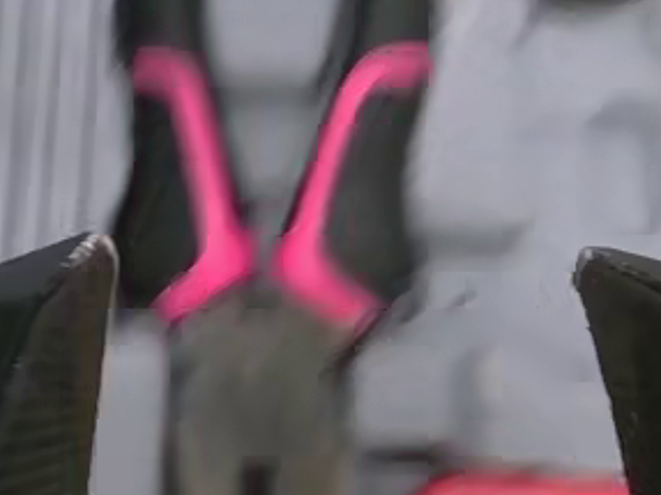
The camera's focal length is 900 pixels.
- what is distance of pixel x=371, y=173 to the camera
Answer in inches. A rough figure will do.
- Roughly 6 inches.
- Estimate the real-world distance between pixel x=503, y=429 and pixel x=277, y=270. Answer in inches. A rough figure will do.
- Roughly 2 inches.
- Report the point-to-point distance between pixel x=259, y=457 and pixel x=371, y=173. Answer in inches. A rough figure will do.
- Roughly 2 inches.
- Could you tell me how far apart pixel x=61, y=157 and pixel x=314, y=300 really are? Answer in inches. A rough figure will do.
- Roughly 2 inches.
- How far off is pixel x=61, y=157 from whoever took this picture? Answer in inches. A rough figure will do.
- Roughly 6 inches.
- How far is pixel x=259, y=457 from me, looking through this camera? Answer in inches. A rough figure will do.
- Roughly 5 inches.
